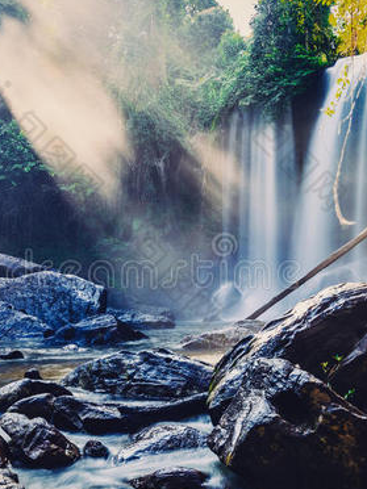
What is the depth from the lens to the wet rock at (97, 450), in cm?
376.6
